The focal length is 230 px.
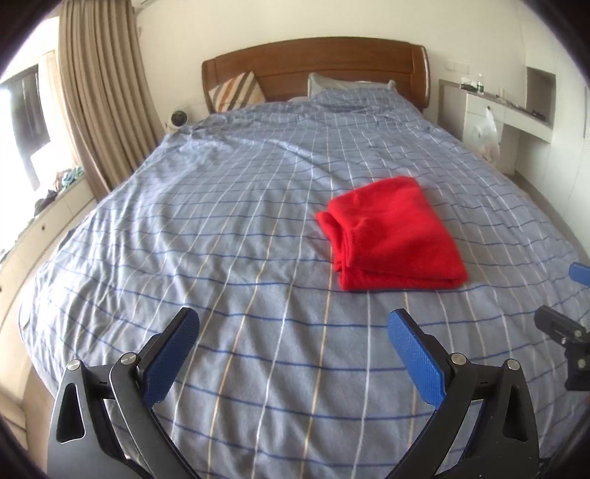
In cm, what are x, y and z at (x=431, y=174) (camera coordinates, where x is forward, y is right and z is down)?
(48.1, 35.5, -17.8)

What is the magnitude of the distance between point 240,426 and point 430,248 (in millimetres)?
298

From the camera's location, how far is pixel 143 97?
1562mm

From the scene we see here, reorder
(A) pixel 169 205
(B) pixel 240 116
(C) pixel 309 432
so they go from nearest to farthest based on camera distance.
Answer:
(C) pixel 309 432
(A) pixel 169 205
(B) pixel 240 116

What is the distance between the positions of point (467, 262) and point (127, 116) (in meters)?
2.438

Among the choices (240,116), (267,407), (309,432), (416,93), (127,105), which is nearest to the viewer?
(309,432)

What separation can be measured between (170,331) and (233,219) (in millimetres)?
350

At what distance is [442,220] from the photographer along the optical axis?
342 mm

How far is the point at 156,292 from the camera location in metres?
0.304

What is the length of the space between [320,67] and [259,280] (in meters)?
1.677

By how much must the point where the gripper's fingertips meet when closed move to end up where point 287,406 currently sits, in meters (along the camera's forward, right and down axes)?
(0.047, -0.004, 0.120)

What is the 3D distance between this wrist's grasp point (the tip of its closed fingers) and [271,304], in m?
0.149

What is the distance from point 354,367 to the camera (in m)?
0.197

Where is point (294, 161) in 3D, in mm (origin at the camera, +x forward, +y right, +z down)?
(608, 6, -231)

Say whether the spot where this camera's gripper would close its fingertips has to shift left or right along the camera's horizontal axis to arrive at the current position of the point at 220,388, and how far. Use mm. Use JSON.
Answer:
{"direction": "left", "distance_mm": 75}

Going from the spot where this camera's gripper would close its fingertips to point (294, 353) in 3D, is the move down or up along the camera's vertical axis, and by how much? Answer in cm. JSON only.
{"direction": "down", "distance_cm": 8.0}

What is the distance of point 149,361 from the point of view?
0.064 m

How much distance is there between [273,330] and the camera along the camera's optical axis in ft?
0.798

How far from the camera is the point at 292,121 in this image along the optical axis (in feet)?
3.341

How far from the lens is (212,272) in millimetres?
324

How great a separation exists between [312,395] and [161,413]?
171mm

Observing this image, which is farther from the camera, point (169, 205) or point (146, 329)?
point (169, 205)

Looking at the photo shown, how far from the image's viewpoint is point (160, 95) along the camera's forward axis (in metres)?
1.633

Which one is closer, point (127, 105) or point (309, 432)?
point (309, 432)

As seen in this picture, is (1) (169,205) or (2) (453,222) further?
(1) (169,205)

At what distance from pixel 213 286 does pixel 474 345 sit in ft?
1.141

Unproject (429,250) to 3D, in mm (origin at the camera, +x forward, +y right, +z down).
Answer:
(252, 176, 8)
